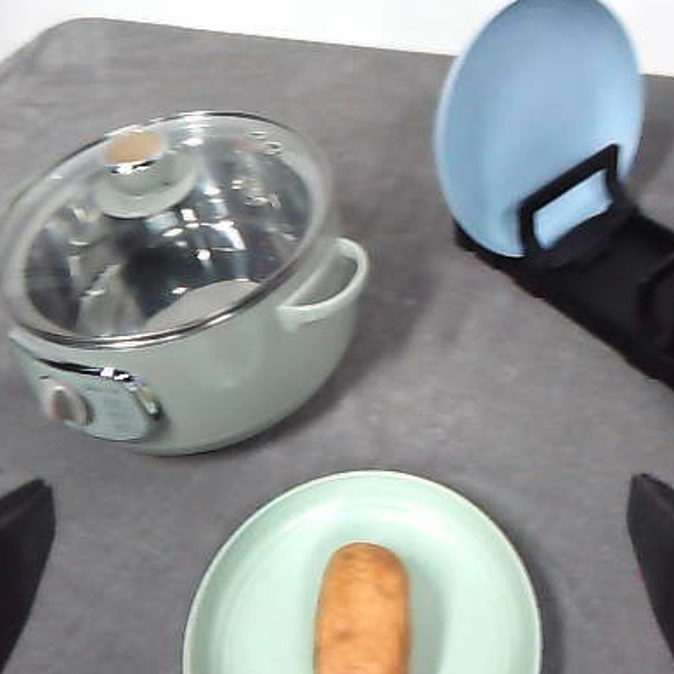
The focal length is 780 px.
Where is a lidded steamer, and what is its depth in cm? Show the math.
Location: (189, 356)
Edges: (19, 361), (333, 211)
Span in pixels = √((333 - 19)² + (361 - 211)²) = 348 px
Physical span ≈ 22.9 cm
Distance = focal length × physical span / span in pixels = 780 × 22.9 / 348 = 51.3 cm
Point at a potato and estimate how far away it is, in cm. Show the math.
Location: (361, 626)
Edges: (314, 628), (409, 628)
Span in pixels = 409 - 314 = 95 px
Physical span ≈ 5.1 cm
Distance = focal length × physical span / span in pixels = 780 × 5.1 / 95 = 41.9 cm
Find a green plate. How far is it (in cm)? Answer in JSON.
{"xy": [248, 638], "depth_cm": 46.5}
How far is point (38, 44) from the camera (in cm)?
108.5
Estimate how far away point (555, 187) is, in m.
0.599
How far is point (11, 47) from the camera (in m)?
1.245
